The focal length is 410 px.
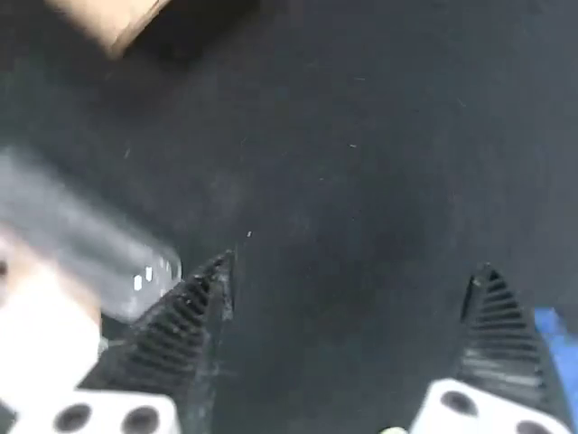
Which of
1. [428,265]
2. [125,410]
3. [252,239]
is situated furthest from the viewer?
[428,265]

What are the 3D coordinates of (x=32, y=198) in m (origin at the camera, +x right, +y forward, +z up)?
(-0.120, 0.197, 0.007)

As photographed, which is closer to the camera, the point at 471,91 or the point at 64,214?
the point at 64,214

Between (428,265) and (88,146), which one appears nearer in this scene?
(88,146)

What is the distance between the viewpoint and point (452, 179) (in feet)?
0.934

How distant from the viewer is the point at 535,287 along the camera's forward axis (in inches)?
13.43

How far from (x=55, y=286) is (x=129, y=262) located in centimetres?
3.7

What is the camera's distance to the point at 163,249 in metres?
0.224

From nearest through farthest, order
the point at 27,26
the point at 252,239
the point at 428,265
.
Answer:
the point at 27,26 → the point at 252,239 → the point at 428,265

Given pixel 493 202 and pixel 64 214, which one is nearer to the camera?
pixel 64 214

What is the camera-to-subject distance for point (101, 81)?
7.74 inches

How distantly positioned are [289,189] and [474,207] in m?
0.146

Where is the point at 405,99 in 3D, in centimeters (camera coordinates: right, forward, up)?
(7.6, 25.8, 7.1)

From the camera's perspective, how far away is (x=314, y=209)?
252 millimetres

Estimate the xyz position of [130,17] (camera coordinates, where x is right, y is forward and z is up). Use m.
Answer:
(-0.070, 0.187, 0.089)

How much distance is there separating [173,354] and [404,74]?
22.3cm

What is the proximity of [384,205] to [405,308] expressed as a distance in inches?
3.19

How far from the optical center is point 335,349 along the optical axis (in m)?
0.281

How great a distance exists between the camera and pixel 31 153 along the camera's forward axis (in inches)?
7.58

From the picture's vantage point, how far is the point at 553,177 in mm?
322

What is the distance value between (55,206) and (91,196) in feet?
0.055

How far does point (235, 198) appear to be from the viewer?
0.232 meters

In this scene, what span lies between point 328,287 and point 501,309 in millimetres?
172
